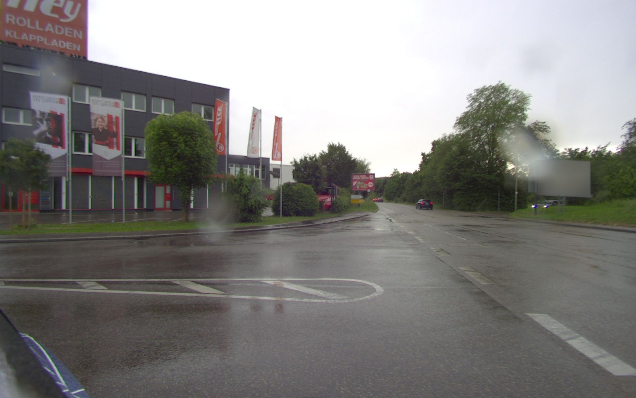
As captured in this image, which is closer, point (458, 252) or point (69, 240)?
point (458, 252)

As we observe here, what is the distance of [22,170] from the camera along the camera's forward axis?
1352 cm

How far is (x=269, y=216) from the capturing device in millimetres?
26169

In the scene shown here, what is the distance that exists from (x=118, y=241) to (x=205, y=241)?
331 cm

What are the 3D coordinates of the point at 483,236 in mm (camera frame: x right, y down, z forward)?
(6680, 1476, 12937)

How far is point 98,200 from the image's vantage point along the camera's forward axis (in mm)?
27162

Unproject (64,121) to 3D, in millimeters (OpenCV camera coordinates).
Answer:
(-12768, -3821, 16991)

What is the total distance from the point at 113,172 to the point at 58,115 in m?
3.64

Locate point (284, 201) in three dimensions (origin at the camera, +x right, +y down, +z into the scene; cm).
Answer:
(-213, 27, 2487)

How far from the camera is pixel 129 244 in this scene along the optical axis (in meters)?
11.5

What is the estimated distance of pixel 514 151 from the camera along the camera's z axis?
4194 cm

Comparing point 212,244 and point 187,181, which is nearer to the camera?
point 212,244

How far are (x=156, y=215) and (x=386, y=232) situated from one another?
2026 centimetres

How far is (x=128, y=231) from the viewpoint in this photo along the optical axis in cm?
1422

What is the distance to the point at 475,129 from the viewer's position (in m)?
40.8

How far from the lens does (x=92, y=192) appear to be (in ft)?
88.4

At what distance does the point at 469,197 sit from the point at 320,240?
36.4m

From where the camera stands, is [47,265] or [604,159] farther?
[604,159]

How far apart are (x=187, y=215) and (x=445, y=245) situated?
1401 cm

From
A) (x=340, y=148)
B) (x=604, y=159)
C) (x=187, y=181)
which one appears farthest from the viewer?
(x=340, y=148)

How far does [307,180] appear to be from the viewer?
1103 inches

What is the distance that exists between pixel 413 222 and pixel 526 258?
1491 cm

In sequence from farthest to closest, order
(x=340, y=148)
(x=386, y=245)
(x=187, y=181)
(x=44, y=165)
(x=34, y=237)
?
(x=340, y=148) > (x=187, y=181) > (x=44, y=165) > (x=34, y=237) > (x=386, y=245)
